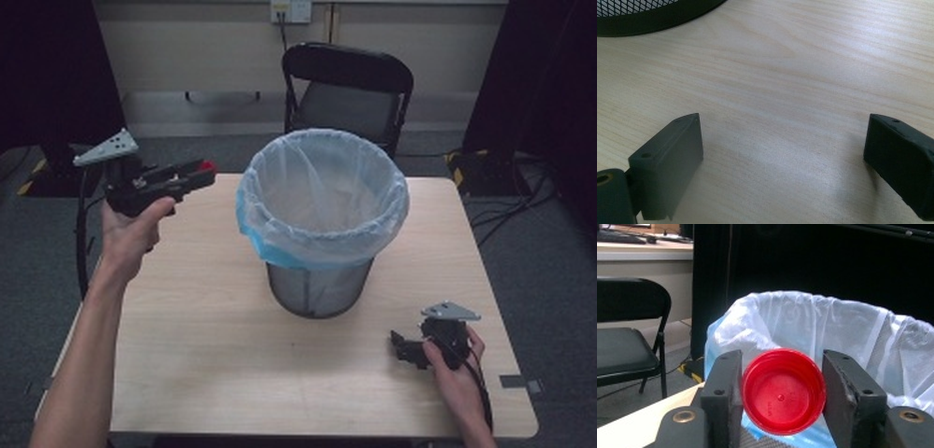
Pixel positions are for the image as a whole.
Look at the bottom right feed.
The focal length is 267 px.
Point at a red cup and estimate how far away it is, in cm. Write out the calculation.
Pixel: (782, 391)
Edges: (784, 349), (784, 435)
Span in pixels = 435 - 349 = 86 px
Real span ≈ 3.0 cm
Depth = focal length × real span / span in pixels = 267 × 3.0 / 86 = 9.3 cm
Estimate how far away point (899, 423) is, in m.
0.066
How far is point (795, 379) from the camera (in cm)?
10.1
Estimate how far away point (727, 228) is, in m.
1.442
